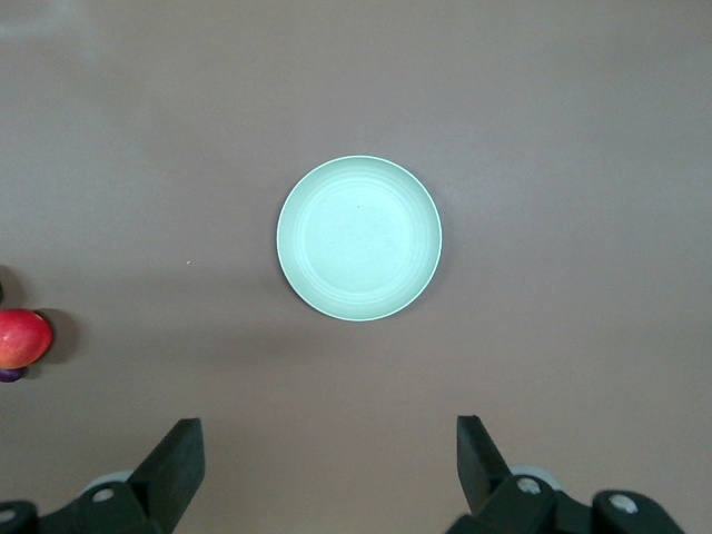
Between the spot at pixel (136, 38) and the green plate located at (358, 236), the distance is 15.8 inches.
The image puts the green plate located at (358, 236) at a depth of 23.8 inches.
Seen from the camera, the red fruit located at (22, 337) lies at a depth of 21.9 inches.
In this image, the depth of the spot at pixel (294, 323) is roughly 24.3 inches.
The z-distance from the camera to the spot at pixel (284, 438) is 24.9 inches.
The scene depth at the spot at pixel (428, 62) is 23.1 inches.
